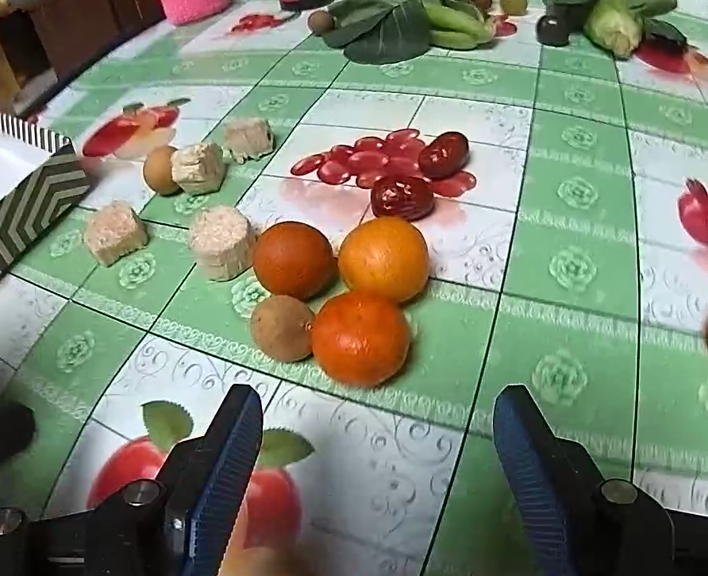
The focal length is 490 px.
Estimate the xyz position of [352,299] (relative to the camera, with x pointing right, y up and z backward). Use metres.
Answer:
(0.000, -0.004, -0.163)

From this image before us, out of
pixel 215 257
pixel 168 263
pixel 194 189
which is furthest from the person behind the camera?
pixel 194 189

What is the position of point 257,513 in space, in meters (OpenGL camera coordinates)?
(-0.031, -0.072, -0.144)

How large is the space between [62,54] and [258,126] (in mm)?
1642

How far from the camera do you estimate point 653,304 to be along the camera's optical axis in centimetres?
17.4

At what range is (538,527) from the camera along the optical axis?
80 mm

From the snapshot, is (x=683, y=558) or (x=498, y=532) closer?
(x=683, y=558)

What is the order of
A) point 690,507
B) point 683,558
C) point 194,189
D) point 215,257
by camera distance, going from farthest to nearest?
point 194,189 > point 215,257 > point 690,507 > point 683,558

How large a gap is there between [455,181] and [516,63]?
149 millimetres

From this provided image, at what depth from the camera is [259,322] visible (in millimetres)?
171

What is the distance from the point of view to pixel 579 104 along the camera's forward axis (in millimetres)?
268

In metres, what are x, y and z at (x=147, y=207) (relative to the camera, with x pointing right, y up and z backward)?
(-0.117, 0.044, -0.257)

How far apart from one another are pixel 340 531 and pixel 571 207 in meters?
0.172

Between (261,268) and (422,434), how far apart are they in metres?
0.086

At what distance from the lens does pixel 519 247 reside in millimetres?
202

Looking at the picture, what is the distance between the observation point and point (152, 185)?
25.0cm

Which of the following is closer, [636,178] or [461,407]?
[461,407]

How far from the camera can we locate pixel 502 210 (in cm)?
21.7

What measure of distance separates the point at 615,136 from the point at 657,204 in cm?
6.0

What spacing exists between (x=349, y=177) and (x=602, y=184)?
0.426 ft

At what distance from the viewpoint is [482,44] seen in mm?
324

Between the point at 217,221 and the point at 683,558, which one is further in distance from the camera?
the point at 217,221

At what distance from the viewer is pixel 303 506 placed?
144 millimetres
